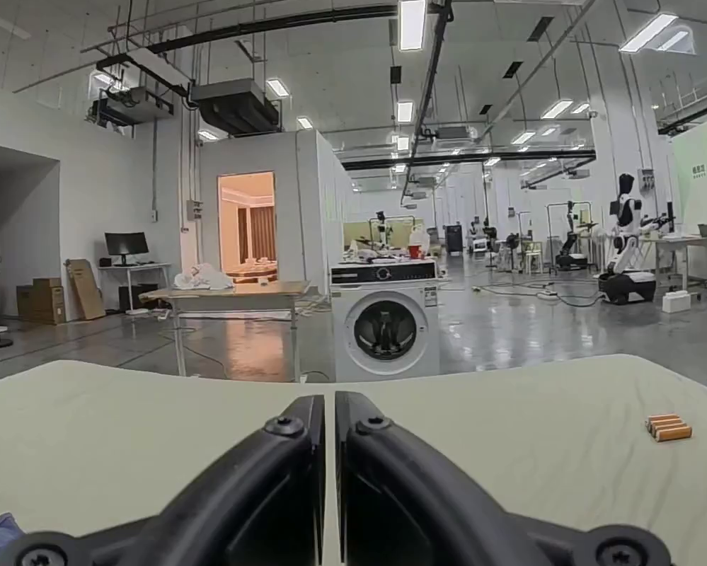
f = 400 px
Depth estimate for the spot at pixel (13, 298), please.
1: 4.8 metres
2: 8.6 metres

1

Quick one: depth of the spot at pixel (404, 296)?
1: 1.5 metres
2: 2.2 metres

2

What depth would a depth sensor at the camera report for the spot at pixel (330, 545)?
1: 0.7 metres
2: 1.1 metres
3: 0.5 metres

3

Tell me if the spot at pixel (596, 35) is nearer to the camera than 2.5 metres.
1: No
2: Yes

1

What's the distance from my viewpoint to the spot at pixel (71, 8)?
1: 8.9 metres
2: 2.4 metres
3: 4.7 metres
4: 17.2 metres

3

